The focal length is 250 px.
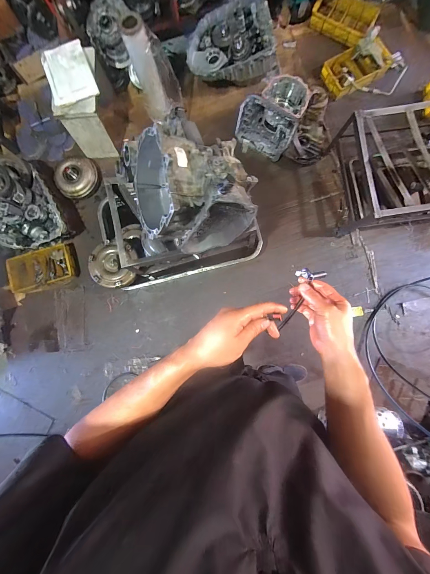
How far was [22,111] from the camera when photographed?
62.75 inches

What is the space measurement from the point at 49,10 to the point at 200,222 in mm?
1822

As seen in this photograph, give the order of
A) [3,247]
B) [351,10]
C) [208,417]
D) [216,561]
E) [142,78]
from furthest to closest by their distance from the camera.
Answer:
[351,10], [3,247], [142,78], [208,417], [216,561]

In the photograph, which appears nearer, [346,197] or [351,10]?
[346,197]

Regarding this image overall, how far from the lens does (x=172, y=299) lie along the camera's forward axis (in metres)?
1.399

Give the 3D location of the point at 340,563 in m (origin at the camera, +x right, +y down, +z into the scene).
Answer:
(0.096, 0.212, 0.190)

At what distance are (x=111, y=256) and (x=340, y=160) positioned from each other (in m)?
1.301

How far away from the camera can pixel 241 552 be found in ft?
0.589

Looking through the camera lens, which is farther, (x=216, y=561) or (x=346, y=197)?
(x=346, y=197)

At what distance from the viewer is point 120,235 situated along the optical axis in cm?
105.9

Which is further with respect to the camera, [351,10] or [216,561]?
[351,10]

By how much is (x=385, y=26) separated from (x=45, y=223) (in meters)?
2.332

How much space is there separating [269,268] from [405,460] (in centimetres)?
98.1

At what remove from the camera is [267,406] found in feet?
1.089

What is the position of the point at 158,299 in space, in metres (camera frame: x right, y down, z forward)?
(-0.321, 0.068, 1.401)

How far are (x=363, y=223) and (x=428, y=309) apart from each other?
0.544 meters

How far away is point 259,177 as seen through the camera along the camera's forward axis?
54.69 inches

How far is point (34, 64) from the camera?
1.573 meters

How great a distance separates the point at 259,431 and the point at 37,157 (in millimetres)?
2005

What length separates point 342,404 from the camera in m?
0.386

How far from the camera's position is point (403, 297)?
1.288 metres

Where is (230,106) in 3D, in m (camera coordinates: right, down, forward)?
(0.092, -1.059, 1.462)

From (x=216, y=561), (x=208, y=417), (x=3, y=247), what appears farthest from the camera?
(x=3, y=247)
